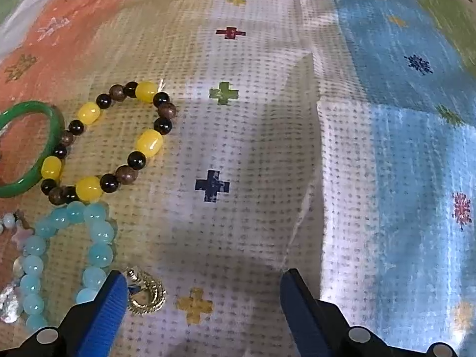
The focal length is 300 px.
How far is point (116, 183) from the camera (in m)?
0.147
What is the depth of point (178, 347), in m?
0.116
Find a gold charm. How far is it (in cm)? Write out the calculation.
Position in the image: (137, 278)
Endpoints: (144, 271), (148, 313)
Apparent span = √((148 - 144)² + (313 - 271)²) = 42 px
Physical span ≈ 1.9 cm
Distance from the camera = focal length · physical span / apparent span = 300 · 1.9 / 42 = 13.6 cm
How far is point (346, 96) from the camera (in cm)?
15.2
